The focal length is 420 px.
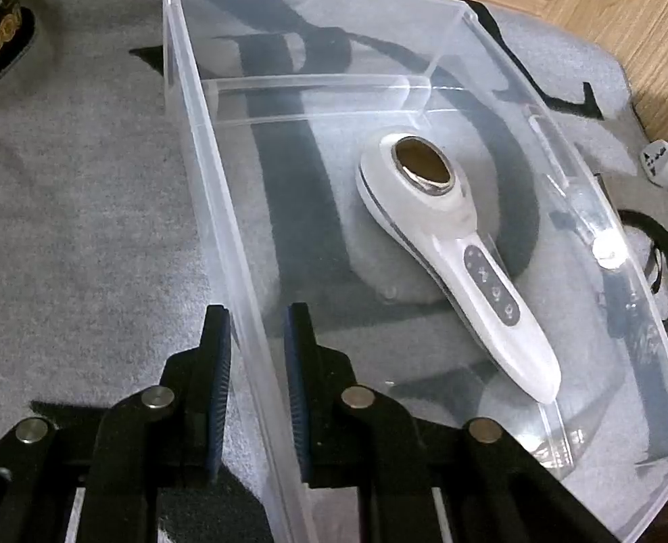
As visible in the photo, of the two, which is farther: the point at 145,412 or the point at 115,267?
the point at 115,267

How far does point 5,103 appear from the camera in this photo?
0.492ft

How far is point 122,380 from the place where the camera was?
5.48 inches

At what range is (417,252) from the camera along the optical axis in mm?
180

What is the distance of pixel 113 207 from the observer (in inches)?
6.50

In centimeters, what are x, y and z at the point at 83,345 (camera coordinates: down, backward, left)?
(3.2, -13.9, 9.5)

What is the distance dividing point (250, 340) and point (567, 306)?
20.7cm

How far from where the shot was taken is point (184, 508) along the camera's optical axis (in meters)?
0.13

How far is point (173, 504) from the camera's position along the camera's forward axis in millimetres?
126

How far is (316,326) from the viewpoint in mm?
173

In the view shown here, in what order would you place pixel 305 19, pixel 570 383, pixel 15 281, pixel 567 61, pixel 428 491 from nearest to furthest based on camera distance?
pixel 428 491 → pixel 15 281 → pixel 305 19 → pixel 570 383 → pixel 567 61

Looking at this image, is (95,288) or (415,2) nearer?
(95,288)

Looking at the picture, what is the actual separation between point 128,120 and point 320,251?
12.0 cm

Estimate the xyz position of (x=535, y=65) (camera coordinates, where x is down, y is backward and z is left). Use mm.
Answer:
(-190, -340, -208)

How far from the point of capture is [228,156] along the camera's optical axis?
0.630 feet

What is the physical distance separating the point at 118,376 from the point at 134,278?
0.04m

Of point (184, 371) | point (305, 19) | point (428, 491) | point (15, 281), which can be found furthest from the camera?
point (305, 19)

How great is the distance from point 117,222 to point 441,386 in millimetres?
161

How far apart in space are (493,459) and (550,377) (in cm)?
13.4

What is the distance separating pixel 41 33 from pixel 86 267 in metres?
0.14

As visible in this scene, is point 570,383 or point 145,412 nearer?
point 145,412

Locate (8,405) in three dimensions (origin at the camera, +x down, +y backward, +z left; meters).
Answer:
(0.058, -0.118, 0.121)

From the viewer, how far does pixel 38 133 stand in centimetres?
16.3
